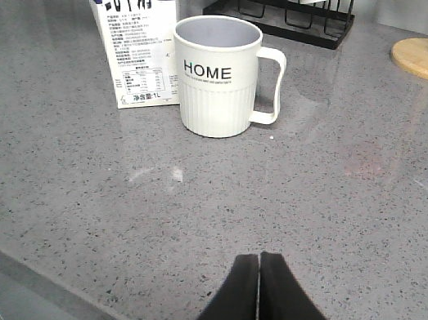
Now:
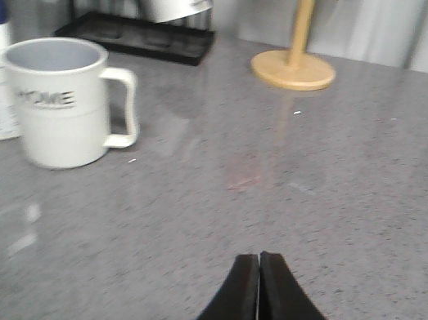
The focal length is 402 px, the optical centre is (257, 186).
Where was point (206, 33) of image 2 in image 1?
[348, 17]
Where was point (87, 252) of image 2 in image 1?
[232, 217]
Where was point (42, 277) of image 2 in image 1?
[195, 233]
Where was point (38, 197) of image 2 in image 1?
[192, 161]
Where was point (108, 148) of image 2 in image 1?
[250, 124]
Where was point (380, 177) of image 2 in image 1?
out of view
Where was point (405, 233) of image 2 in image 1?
out of view
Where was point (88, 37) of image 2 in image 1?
[233, 14]
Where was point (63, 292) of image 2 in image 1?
[212, 249]
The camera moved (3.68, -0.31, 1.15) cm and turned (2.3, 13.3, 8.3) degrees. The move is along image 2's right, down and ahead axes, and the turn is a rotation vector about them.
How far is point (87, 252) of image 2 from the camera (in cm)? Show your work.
In image 1: (232, 217)
Lens distortion: small
Without the rotation = (232, 217) rotated by (-2.3, -13.3, -8.3) degrees = (141, 245)
Disparity in x = 141 - 87 = 54 px
Pixels from centre = 141 - 257 = -116 px
Depth = (focal length · move right - pixels from centre · move ahead) / disparity = (402 · 3.68 - (-116) · 1.15) / 54 = (1479.36 - (-133.4)) / 54 = 1612.76 / 54 = 29.9 cm
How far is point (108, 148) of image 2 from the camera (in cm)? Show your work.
In image 1: (250, 124)
Lens distortion: small
Without the rotation = (250, 124) rotated by (-2.3, -13.3, -8.3) degrees = (147, 147)
Disparity in x = 147 - 108 = 39 px
Pixels from centre = 147 - 257 = -110 px
Depth = (focal length · move right - pixels from centre · move ahead) / disparity = (402 · 3.68 - (-110) · 1.15) / 39 = (1479.36 - (-126.5)) / 39 = 1605.86 / 39 = 41.2 cm
